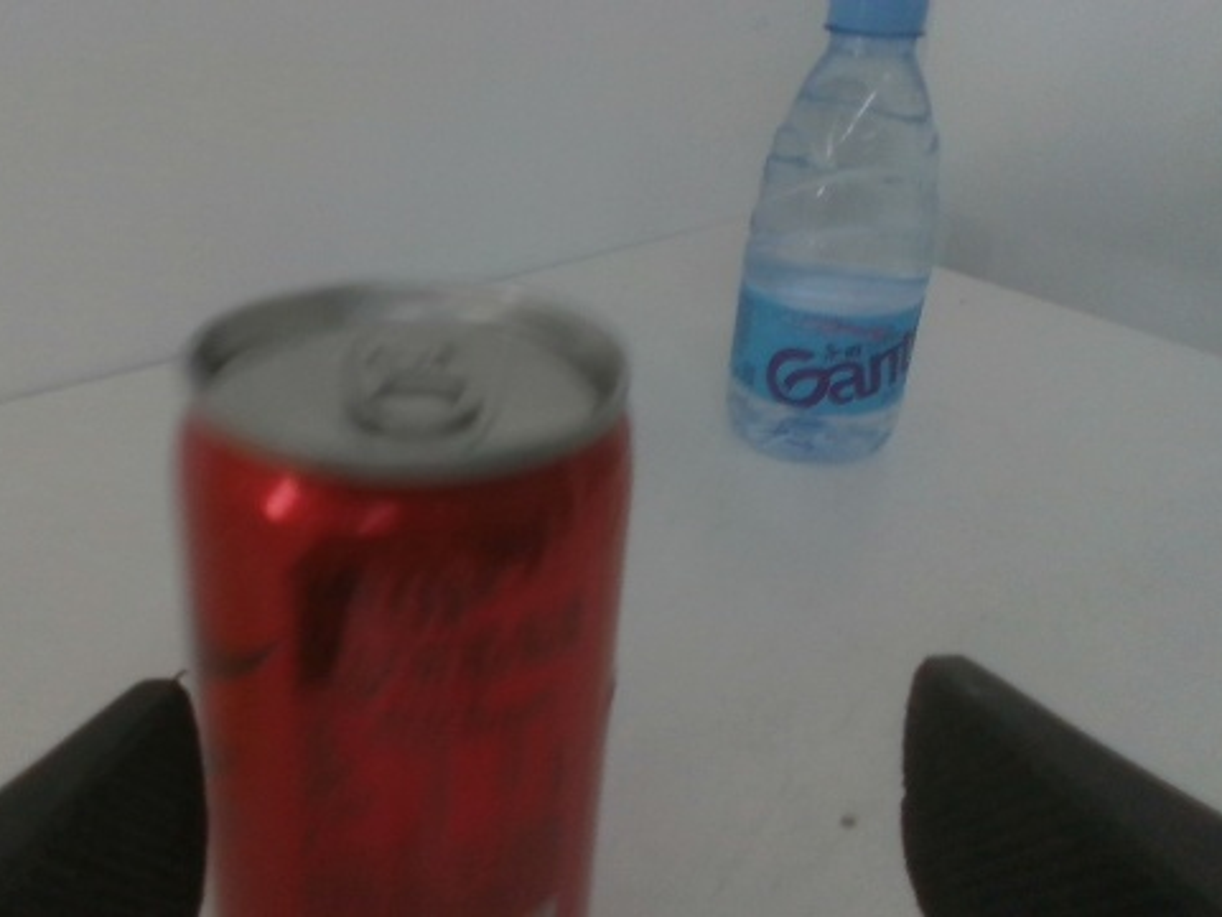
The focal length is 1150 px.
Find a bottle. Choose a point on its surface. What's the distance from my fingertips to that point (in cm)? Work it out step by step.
Where the fingertips would meet: at (560, 741), depth ≈ 11.9 cm
Bottle: at (843, 225), depth ≈ 38.3 cm
Ahead = object depth - fingertip depth = 38.3 - 11.9 = 26.4 cm
Right of the fingertips ≈ 10.2 cm
Down from the fingertips ≈ -10.8 cm
Distance = √(ahead² + right² + down²) = √(26.4² + 10.2² + (-10.8)²) = 30.3 cm
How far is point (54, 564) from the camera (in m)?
0.364
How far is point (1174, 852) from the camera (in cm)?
7.8
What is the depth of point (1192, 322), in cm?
67.8
